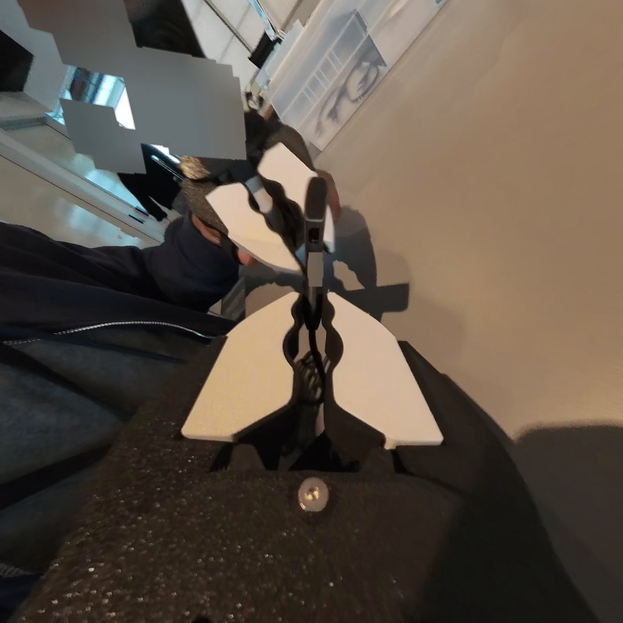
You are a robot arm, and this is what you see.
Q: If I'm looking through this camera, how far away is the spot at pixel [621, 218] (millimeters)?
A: 111 mm.
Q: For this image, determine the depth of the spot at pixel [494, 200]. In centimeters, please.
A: 15.9 cm.
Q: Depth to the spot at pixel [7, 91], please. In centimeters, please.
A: 281.7 cm.
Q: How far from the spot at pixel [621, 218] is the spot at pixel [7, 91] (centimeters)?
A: 493.5 cm.
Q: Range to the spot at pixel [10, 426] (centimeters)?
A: 17.2 cm.
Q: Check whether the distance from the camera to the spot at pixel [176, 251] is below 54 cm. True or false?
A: True.
